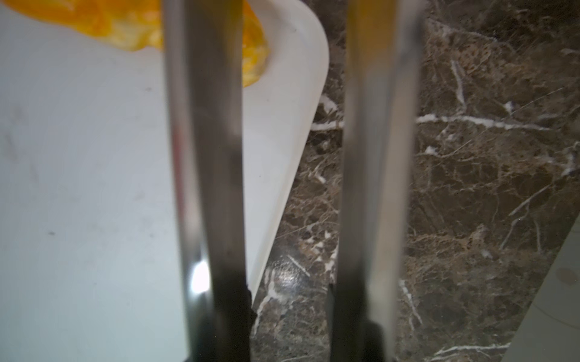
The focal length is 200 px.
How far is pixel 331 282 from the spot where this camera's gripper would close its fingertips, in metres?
0.11

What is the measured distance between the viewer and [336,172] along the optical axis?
16.8 centimetres

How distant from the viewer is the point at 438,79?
0.520 feet

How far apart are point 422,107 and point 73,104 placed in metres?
0.25

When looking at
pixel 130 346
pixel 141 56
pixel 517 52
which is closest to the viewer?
pixel 141 56

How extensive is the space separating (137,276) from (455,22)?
1.026 ft

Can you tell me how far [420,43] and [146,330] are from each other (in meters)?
0.32

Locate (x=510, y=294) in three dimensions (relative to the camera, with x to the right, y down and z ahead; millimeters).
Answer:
(235, 114, 215)

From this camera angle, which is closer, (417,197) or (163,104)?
(163,104)

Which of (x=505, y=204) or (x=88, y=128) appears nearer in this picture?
(x=88, y=128)

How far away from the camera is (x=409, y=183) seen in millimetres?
176

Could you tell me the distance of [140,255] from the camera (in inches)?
6.54

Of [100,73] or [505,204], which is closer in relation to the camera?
[100,73]

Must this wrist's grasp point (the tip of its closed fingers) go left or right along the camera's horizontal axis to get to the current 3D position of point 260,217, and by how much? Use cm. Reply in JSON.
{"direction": "left", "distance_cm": 2.4}

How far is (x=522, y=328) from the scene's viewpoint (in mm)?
230

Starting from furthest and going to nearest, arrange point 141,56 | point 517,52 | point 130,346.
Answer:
point 130,346, point 517,52, point 141,56

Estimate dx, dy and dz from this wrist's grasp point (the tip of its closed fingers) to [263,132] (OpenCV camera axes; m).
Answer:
(-0.020, -0.084, 0.056)

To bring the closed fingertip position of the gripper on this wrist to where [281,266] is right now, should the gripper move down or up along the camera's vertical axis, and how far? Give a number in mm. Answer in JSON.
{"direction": "down", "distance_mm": 22}

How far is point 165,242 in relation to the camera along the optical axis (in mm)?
165

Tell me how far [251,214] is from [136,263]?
103 mm

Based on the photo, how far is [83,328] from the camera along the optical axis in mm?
178

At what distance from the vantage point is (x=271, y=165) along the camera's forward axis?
0.16m

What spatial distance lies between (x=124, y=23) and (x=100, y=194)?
0.367ft

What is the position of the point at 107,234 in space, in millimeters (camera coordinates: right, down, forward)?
(-143, 40, 160)

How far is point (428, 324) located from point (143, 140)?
1.025ft

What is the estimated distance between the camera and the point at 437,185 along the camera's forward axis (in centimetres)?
17.9

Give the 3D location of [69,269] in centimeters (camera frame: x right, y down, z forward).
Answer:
(-17.9, 6.8, 16.4)
